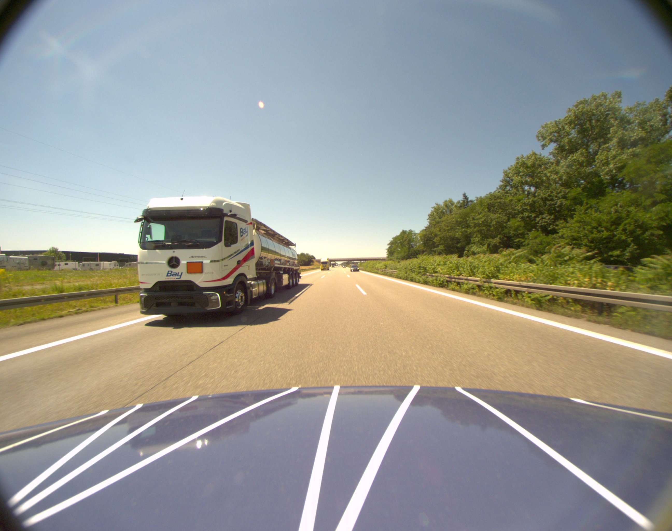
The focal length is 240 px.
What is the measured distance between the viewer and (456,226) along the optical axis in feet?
202

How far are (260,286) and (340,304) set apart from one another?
11.5 feet

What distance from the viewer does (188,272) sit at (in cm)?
644

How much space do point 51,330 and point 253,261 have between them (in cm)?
591

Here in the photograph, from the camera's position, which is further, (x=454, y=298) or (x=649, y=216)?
(x=649, y=216)

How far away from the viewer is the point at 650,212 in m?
27.6

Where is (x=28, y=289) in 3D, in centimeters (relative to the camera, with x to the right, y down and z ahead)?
(-1594, 111, 1219)

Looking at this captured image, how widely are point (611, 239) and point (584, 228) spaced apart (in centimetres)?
302

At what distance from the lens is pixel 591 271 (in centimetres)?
673

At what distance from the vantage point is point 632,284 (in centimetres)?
606

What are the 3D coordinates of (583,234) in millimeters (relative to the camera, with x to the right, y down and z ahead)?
(29801, -4026, 28531)

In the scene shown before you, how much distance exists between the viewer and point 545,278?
7.63 m

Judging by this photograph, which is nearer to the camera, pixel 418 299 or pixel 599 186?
pixel 418 299

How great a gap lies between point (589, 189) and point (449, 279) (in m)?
49.9

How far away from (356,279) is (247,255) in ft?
57.6

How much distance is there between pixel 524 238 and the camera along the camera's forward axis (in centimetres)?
4085

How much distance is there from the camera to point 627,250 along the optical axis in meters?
28.6

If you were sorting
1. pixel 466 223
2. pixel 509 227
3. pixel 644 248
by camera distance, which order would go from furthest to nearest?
pixel 466 223
pixel 509 227
pixel 644 248

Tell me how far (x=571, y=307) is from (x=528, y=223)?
43.6 metres

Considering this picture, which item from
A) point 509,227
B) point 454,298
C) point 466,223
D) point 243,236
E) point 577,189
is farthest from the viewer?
point 466,223

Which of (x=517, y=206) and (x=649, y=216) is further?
(x=517, y=206)

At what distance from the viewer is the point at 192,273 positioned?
6.42 m

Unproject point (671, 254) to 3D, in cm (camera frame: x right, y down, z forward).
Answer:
(3315, -132, 2338)
